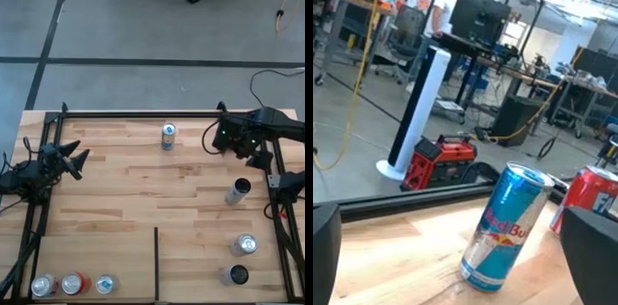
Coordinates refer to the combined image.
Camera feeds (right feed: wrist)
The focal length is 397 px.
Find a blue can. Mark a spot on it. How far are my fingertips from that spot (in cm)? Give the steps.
Where the fingertips would meet: at (453, 223), depth ≈ 11.0 cm
Blue can: at (503, 227), depth ≈ 39.2 cm
Forward = object depth − fingertip depth = 39.2 − 11.0 = 28.2 cm
Right of the fingertips ≈ 7.6 cm
Down from the fingertips ≈ 5.4 cm
Straight-line distance = √(forward² + right² + down²) = √(28.2² + 7.6² + 5.4²) = 29.7 cm
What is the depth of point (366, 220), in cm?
46.9
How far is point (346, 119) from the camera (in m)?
3.392
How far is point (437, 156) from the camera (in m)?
2.323
